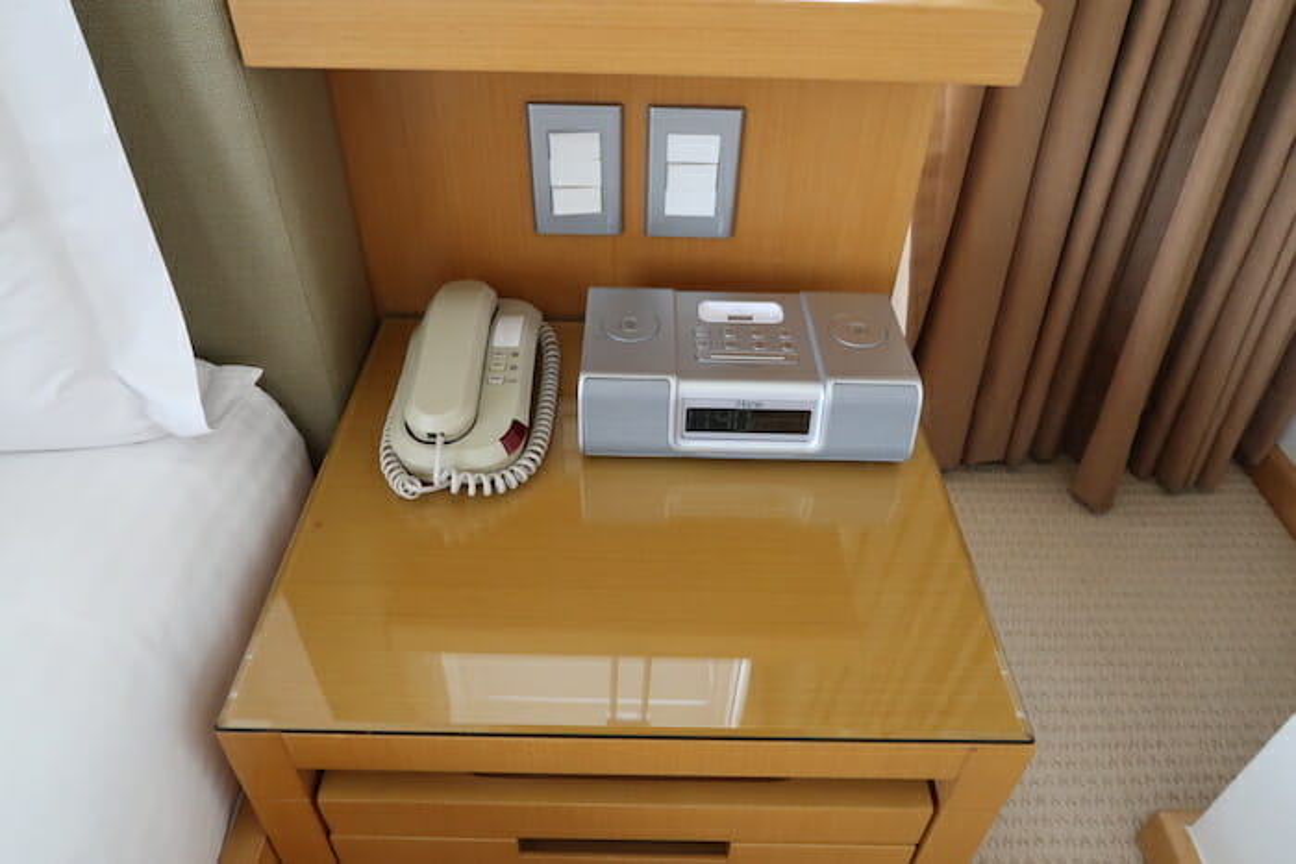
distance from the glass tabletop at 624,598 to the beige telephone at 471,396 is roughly 7.7 inches
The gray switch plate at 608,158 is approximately 2.8 inches in width.
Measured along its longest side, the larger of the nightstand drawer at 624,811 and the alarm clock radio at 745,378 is the nightstand drawer.
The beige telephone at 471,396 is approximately 4.8 inches in width.
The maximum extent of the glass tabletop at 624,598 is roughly 19.3 inches.
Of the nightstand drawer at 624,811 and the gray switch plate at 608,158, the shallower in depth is the nightstand drawer.
